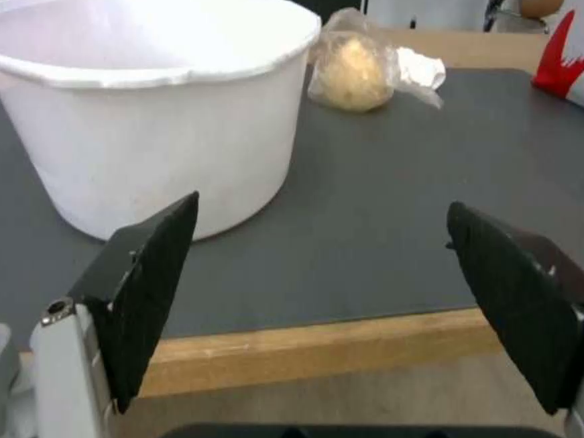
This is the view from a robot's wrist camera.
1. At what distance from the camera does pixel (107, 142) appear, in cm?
16
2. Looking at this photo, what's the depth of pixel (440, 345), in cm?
19
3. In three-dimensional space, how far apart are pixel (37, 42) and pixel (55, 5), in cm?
4
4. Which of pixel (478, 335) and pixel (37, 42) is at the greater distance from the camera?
pixel (37, 42)
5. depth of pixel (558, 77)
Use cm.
45
